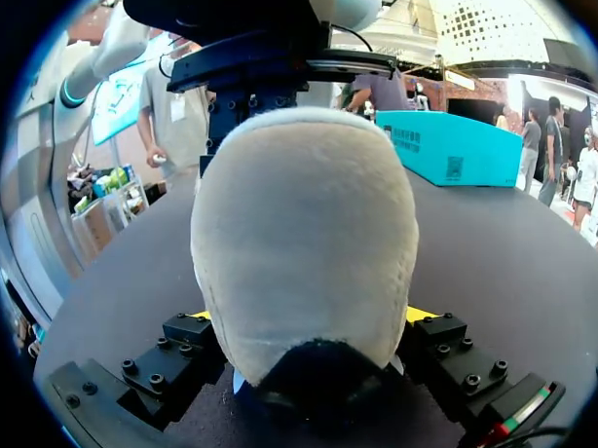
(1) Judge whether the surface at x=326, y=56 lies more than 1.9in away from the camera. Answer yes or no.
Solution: yes
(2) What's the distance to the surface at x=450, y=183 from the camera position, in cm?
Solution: 31.0cm
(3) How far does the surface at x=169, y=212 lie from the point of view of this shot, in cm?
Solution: 35.5cm
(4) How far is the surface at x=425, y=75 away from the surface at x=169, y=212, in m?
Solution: 7.387m
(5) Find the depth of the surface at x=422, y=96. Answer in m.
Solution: 3.040m
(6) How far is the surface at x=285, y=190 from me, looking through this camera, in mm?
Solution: 49mm
